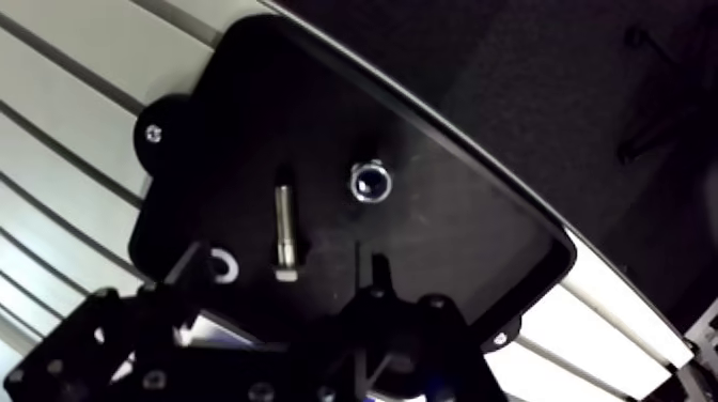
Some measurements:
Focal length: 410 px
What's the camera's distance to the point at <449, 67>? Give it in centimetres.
106.0 centimetres.
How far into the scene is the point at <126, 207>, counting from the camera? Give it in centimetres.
20.5 centimetres.
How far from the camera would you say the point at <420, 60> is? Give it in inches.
41.5 inches.
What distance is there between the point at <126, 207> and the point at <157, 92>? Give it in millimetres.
72 millimetres.
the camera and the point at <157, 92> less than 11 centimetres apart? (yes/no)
No.
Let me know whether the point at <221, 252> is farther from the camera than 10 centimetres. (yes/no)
Yes.
